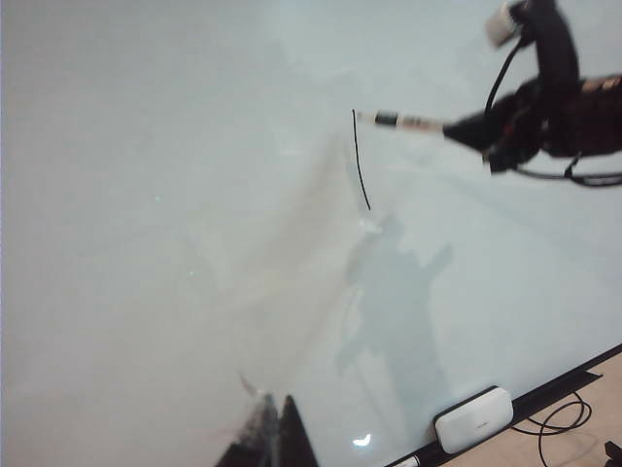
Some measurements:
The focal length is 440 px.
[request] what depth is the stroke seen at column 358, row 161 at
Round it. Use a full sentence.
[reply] Relative to the camera, the stroke seen at column 358, row 161 sits at a depth of 57 cm.
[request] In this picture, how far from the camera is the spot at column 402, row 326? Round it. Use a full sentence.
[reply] The spot at column 402, row 326 has a depth from the camera of 64 cm.
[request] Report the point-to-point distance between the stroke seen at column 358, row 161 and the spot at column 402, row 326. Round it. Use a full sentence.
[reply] distance from the stroke seen at column 358, row 161 to the spot at column 402, row 326 is roughly 25 cm
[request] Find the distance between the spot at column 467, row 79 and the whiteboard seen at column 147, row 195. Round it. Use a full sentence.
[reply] Going straight from the spot at column 467, row 79 to the whiteboard seen at column 147, row 195 covers 43 cm.
